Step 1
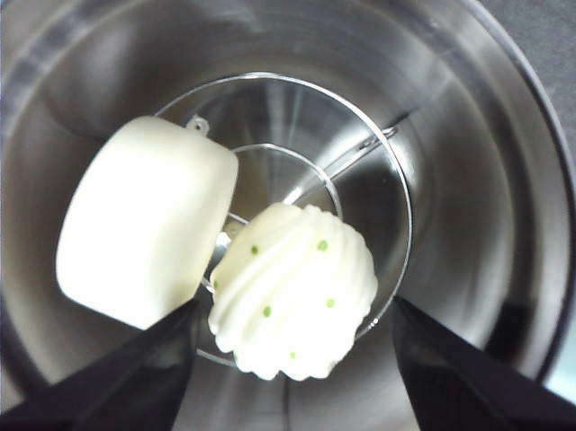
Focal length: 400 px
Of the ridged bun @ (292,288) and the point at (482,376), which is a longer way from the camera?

the ridged bun @ (292,288)

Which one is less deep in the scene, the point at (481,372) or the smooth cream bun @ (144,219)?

the point at (481,372)

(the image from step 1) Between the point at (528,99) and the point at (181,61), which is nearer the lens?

the point at (528,99)

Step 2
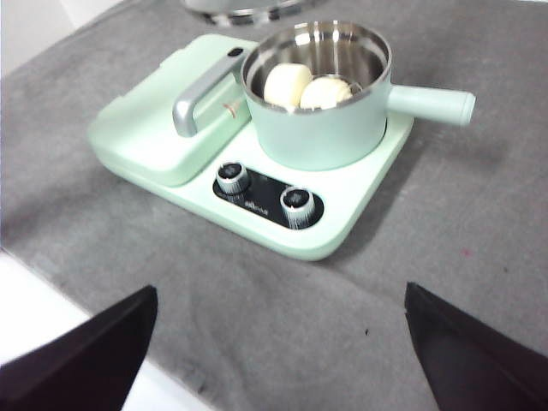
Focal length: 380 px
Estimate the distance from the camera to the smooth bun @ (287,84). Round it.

about 42 cm

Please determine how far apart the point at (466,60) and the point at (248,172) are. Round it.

about 40 cm

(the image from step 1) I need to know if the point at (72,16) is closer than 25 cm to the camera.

yep

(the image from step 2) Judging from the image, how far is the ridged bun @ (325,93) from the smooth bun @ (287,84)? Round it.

about 5 cm

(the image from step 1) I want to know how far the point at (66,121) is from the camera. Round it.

about 14 cm

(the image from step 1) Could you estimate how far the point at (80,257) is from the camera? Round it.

about 11 cm

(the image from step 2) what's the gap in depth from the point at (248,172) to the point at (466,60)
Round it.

about 16 cm

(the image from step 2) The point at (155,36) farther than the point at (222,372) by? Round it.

about 46 cm

